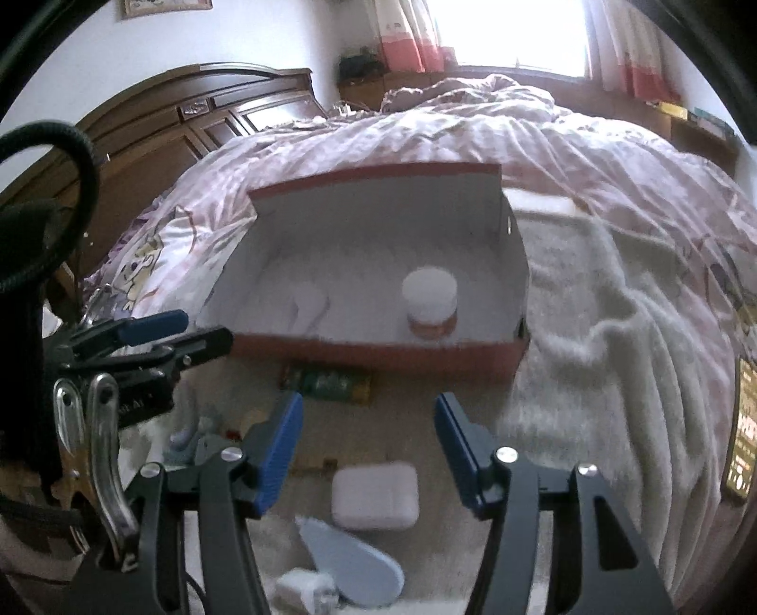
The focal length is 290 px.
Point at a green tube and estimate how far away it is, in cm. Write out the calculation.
Pixel: (331, 383)
Edges: (323, 400), (327, 368)
Span in the image = √((327 − 323)² + (400 − 368)²) = 32 px
True span ≈ 2.5 cm
Distance = focal length × true span ÷ span in the image = 290 × 2.5 ÷ 32 = 22.7 cm
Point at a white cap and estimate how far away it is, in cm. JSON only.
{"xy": [431, 303], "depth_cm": 19.3}
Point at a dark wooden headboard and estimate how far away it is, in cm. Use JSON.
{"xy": [189, 118], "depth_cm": 84.0}
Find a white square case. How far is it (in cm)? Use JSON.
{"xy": [375, 495], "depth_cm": 15.1}
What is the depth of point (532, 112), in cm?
59.2
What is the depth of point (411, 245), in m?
0.293
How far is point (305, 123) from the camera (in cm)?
83.2
